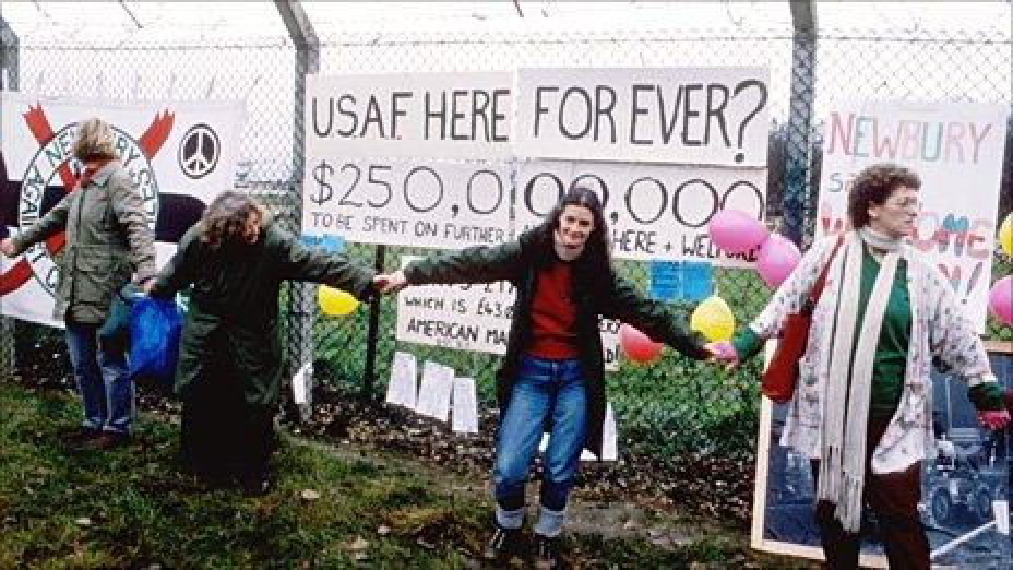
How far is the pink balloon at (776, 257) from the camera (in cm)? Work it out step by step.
Edges: (792, 240), (761, 278)
True size ≈ 21.3 cm
Size in pixels = √((792 - 761)² + (278 - 240)²) = 49 px
Focal length ≈ 1040 px
Distance from the camera = focal length × true size / size in pixels = 1040 × 21.3 / 49 = 452.1 cm
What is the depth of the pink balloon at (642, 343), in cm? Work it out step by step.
Edges: (618, 331), (660, 356)
True size ≈ 23.9 cm
Size in pixels = √((660 - 618)² + (356 - 331)²) = 49 px
Distance from the camera = focal length × true size / size in pixels = 1040 × 23.9 / 49 = 507.3 cm
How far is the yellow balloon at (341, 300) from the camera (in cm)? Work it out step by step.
Edges: (316, 294), (358, 307)
True size ≈ 23.7 cm
Size in pixels = √((358 - 316)² + (307 - 294)²) = 44 px
Distance from the camera = focal length × true size / size in pixels = 1040 × 23.7 / 44 = 560.2 cm
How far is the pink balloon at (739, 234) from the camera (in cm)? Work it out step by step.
Edges: (708, 231), (770, 231)
True size ≈ 28.2 cm
Size in pixels = 770 - 708 = 62 px
Distance from the camera = focal length × true size / size in pixels = 1040 × 28.2 / 62 = 473.0 cm
